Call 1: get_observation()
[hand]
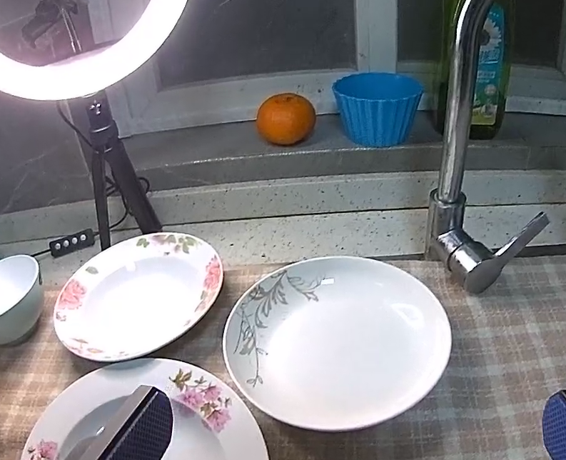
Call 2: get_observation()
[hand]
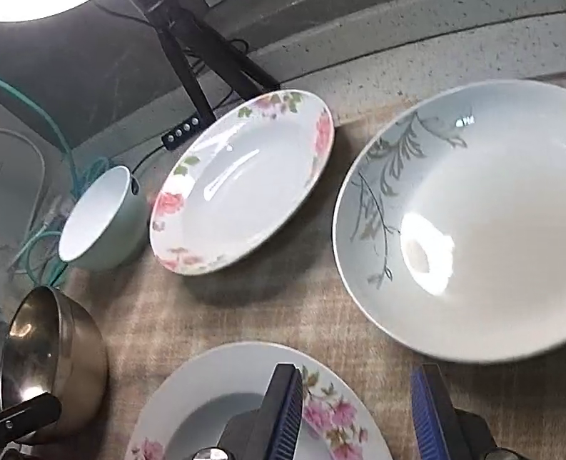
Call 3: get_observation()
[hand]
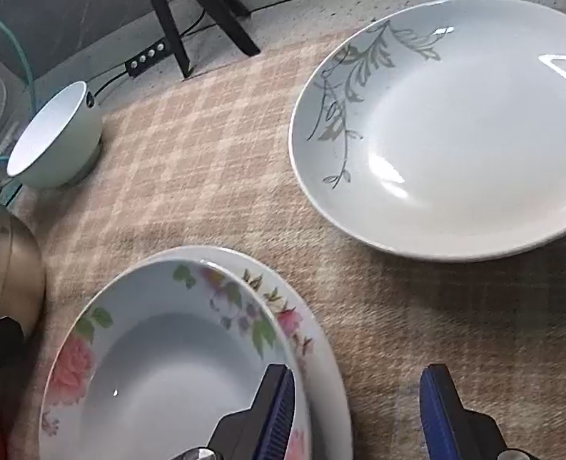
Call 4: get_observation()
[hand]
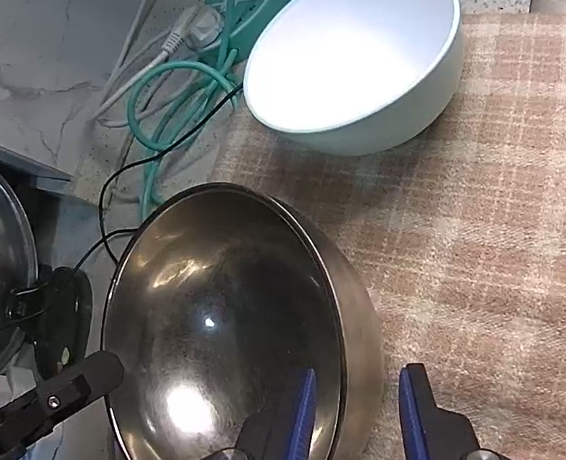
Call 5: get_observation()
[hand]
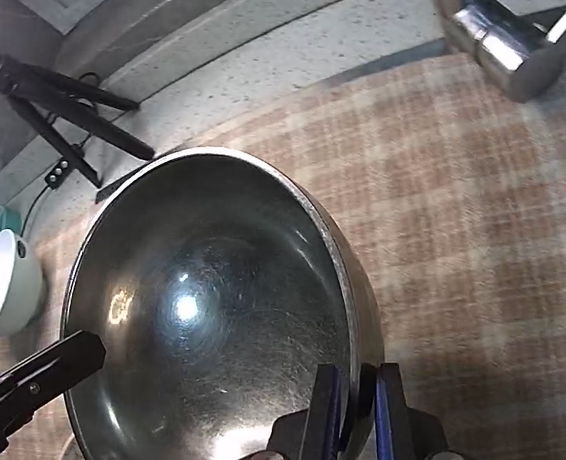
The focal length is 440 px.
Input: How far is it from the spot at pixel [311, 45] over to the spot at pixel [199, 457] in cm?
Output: ~33.3 cm
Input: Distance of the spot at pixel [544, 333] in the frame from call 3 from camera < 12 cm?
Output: No
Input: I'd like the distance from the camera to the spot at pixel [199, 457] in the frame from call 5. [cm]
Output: ~16.6 cm
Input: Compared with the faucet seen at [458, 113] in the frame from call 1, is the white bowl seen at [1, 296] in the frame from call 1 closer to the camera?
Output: No
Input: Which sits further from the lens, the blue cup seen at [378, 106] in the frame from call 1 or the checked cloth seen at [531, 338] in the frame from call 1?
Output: The blue cup
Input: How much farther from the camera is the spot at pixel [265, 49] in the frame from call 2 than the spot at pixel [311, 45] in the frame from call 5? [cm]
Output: 9.9 cm
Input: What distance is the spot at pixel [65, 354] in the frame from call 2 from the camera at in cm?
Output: ~30.5 cm
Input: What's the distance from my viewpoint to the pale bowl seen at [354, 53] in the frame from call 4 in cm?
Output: ~21.4 cm
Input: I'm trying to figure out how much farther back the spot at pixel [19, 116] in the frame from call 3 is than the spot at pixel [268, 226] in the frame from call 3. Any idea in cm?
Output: ~39.1 cm
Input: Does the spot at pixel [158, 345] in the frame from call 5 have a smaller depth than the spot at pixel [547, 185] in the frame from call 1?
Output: Yes
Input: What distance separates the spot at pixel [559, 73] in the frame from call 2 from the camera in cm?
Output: ~29.2 cm
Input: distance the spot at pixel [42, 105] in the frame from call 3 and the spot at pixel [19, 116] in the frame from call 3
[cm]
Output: ~4.8 cm
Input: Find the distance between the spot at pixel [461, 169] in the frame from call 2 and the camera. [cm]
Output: ~26.1 cm
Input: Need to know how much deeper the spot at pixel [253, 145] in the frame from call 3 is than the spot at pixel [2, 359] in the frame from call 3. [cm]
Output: ~11.0 cm
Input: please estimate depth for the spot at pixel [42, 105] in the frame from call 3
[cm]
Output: ~66.7 cm
